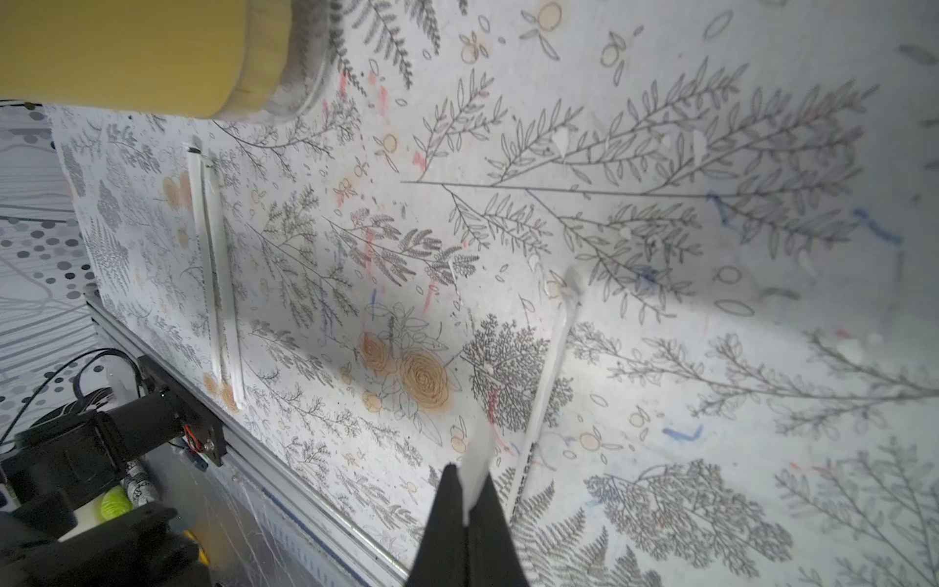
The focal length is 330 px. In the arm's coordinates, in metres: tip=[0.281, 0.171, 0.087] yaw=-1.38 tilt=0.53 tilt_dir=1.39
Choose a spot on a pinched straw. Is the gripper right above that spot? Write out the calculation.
Pinched straw: pixel (477, 457)
Where the gripper would land: (538, 372)
Error right in the picture: about 0.002 m
Error up in the picture: about 0.007 m (measured parallel to the ground, though from here the point appears below the landing spot)
Picture right, in the arm's axes = (cos(yaw), sin(yaw)) = (cos(-1.38), sin(-1.38)) = (0.190, -0.982)
Picture up, in the arm's axes = (-sin(yaw), cos(yaw)) = (0.982, 0.190)
Move = error right * picture right + error up * picture up = 0.002 * (0.190, -0.982) + 0.007 * (0.982, 0.190) = (0.007, -0.001) m
Target = tip + move = (0.281, 0.171) + (0.007, -0.001) = (0.288, 0.170) m
Length of the move = sqrt(0.007^2 + (-0.001)^2) = 0.007 m
Lined up (within 0.02 m)? 0.007 < 0.02, so yes
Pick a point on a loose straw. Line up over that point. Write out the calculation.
Loose straw: pixel (551, 376)
Where the gripper would land: (538, 372)
Error right in the picture: about 0.006 m
Error up in the picture: about 0.002 m
Picture right, in the arm's axes = (cos(yaw), sin(yaw)) = (cos(-1.38), sin(-1.38)) = (0.190, -0.982)
Picture up, in the arm's axes = (-sin(yaw), cos(yaw)) = (0.982, 0.190)
Move = error right * picture right + error up * picture up = 0.006 * (0.190, -0.982) + 0.002 * (0.982, 0.190) = (0.003, -0.006) m
Target = tip + move = (0.281, 0.171) + (0.003, -0.006) = (0.284, 0.165) m
Length of the move = sqrt(0.003^2 + (-0.006)^2) = 0.007 m
Lined up before moving (within 0.02 m)? 0.007 < 0.02, so yes
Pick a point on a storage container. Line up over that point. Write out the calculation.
Storage container: pixel (127, 51)
Where the gripper would land: (538, 372)
Error right in the picture: about -0.131 m
Error up in the picture: about 0.119 m
Picture right, in the arm's axes = (cos(yaw), sin(yaw)) = (cos(-1.38), sin(-1.38)) = (0.190, -0.982)
Picture up, in the arm's axes = (-sin(yaw), cos(yaw)) = (0.982, 0.190)
Move = error right * picture right + error up * picture up = -0.131 * (0.190, -0.982) + 0.119 * (0.982, 0.190) = (0.092, 0.151) m
Target = tip + move = (0.281, 0.171) + (0.092, 0.151) = (0.373, 0.322) m
Length of the move = sqrt(0.092^2 + 0.151^2) = 0.177 m
Lined up before moving (within 0.02 m)? 0.177 >= 0.02, so no
